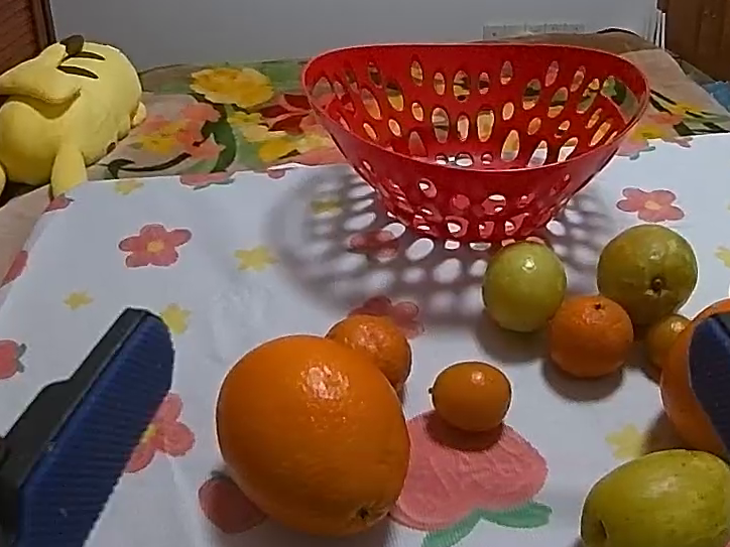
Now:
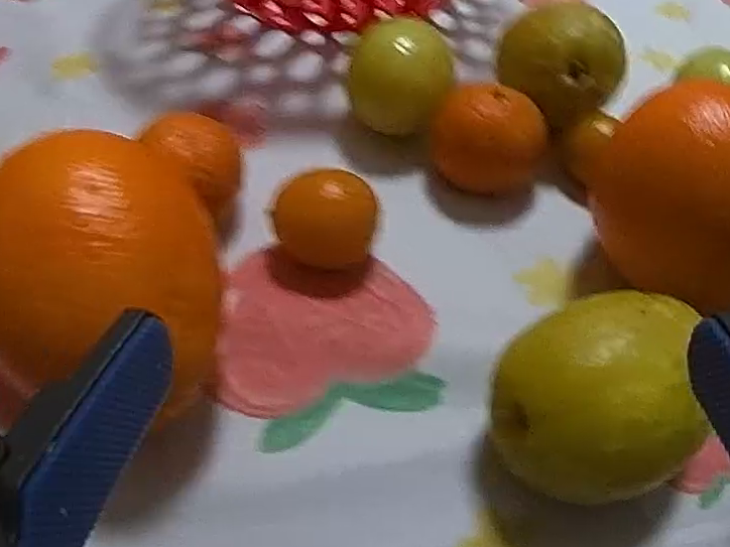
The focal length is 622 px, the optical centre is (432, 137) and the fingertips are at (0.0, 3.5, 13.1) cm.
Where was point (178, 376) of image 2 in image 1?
[377, 505]
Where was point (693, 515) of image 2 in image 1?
out of view
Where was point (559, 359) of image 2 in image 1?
[625, 492]
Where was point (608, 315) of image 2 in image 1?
[661, 465]
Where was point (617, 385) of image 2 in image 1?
[662, 509]
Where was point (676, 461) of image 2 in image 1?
out of view
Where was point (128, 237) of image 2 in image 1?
[356, 415]
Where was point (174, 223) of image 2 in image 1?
[384, 406]
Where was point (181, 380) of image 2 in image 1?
[377, 507]
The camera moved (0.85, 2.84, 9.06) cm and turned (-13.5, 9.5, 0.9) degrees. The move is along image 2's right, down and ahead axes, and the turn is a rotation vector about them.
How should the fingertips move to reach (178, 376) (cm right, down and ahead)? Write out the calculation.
Same point in image 1: (377, 505)
Lens distortion: too large to triangulate
Depth ≈ 13.3 cm
Right of the camera ≈ -6.1 cm
Down from the camera ≈ 5.8 cm
From the fingertips = (right, down, depth) − fingertips = (-6.1, 5.8, 13.3) − (0.0, 3.5, 13.1) = (-6.1, 2.3, 0.2) cm
Between the fingers? no
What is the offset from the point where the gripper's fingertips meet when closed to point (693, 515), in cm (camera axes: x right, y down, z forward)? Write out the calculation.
Same point in image 1: out of view, so can't triangulate
Depth ≈ 14.8 cm
Right of the camera ≈ 7.8 cm
Down from the camera ≈ 11.3 cm
From the fingertips = (right, down, depth) − fingertips = (7.8, 11.3, 14.8) − (0.0, 3.5, 13.1) = (7.8, 7.8, 1.7) cm
Between the fingers? no
